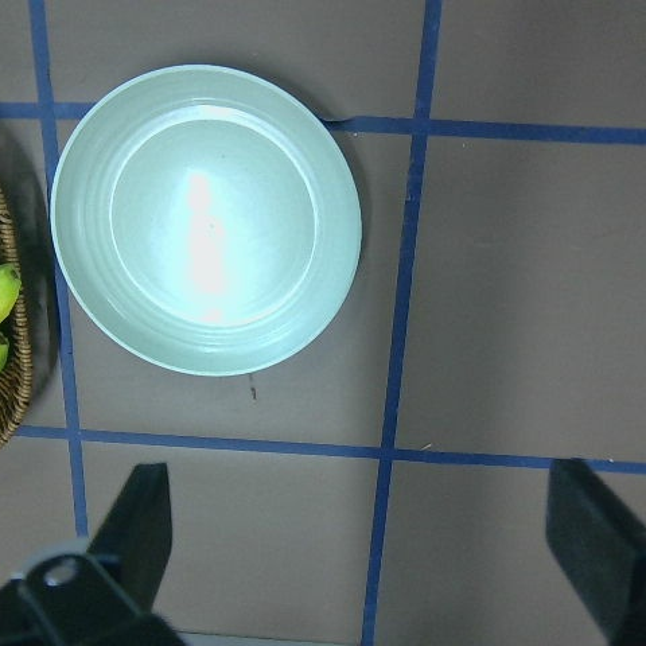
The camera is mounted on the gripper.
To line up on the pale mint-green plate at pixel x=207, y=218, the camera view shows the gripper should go up.
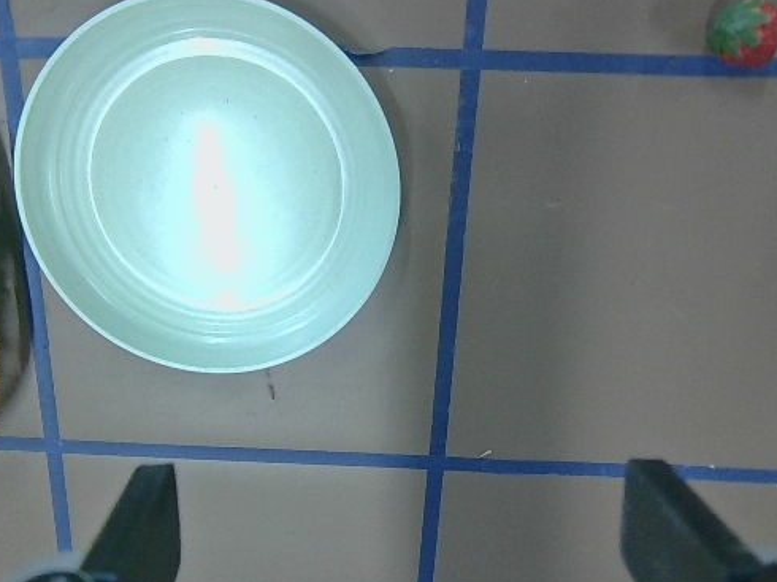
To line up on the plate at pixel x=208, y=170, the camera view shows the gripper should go up.
